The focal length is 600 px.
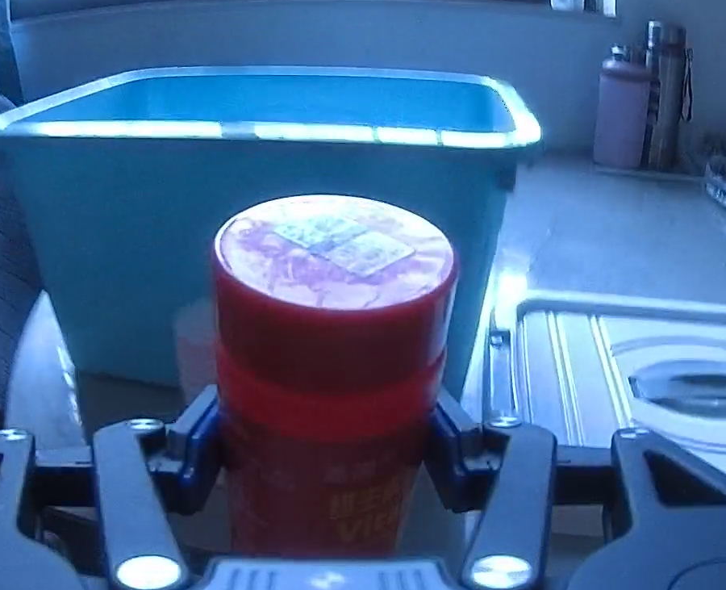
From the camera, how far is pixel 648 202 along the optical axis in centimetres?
72.4

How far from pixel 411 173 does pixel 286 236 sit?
0.546 ft

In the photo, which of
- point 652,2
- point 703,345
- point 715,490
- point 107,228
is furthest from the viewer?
point 652,2

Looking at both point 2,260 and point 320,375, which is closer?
point 320,375

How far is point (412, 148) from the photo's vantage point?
0.243 m

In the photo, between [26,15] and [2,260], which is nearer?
[2,260]

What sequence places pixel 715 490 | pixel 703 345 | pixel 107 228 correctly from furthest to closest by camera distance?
pixel 703 345 > pixel 107 228 > pixel 715 490

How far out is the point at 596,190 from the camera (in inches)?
29.78

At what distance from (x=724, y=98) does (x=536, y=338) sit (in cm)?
75.5

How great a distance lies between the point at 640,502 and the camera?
68 mm

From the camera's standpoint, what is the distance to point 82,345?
35.4 cm

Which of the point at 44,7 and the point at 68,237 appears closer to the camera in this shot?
the point at 68,237

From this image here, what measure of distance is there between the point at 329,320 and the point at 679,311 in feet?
1.422

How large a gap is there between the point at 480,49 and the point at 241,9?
16.17 inches

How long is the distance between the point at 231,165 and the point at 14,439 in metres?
0.202

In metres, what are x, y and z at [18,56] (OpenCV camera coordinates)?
(-0.693, -0.475, 0.997)

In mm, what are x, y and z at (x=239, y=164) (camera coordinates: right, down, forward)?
(-56, -59, 262)

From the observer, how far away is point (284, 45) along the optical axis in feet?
3.122

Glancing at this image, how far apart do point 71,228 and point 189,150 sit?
0.316 feet

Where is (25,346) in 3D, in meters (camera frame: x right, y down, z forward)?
(-0.250, 0.042, 0.397)

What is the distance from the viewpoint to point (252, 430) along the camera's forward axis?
0.101 meters

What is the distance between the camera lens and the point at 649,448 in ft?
0.268

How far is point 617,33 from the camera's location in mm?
851
